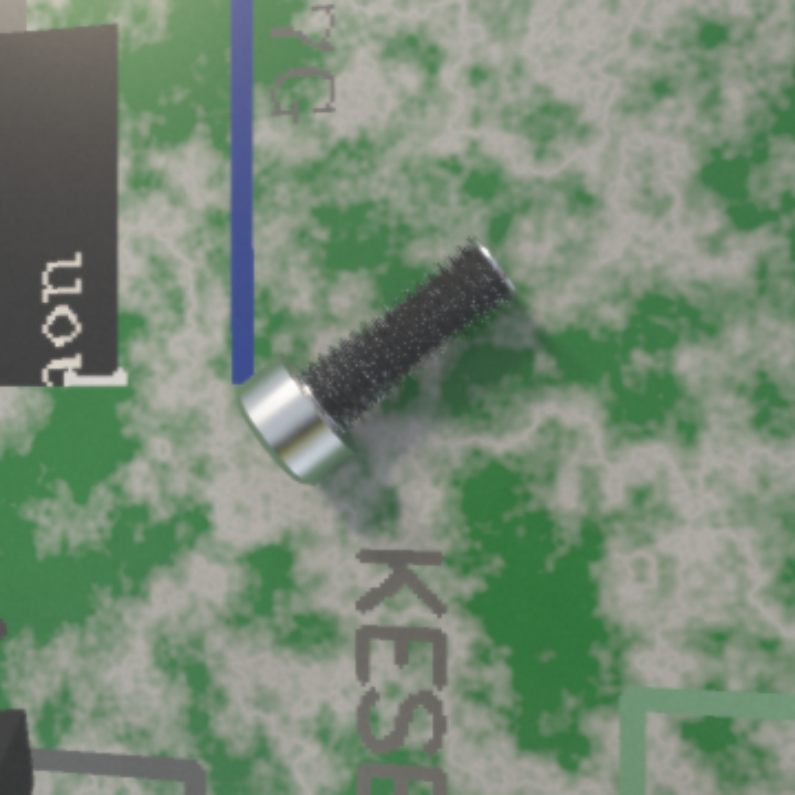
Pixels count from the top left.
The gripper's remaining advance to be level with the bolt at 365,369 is 2.4 inches.
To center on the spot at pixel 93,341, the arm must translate left.
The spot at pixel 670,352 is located 3.2 inches from the end effector's fingertips.
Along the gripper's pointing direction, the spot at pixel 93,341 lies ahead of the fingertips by 3.3 inches.
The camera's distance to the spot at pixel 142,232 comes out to 6.6 inches.
